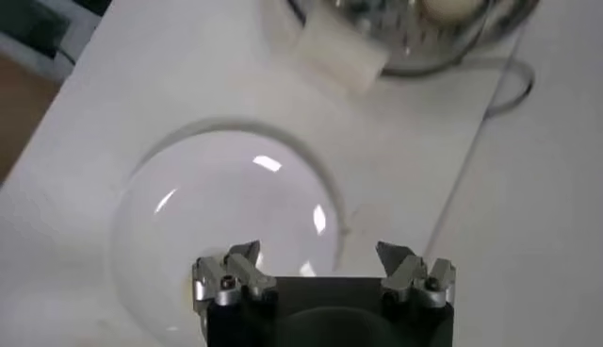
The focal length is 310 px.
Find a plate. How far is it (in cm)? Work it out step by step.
Pixel: (227, 190)
Endpoints: (114, 283), (316, 174)
Size in the image = sqrt((316 - 114)^2 + (283 - 174)^2) = 230 px
Real size: about 30.4 cm
Distance = focal length * real size / size in the image = 310 * 30.4 / 230 = 41.0 cm
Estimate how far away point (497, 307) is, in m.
0.561
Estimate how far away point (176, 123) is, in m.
0.432
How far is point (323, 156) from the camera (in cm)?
48.3
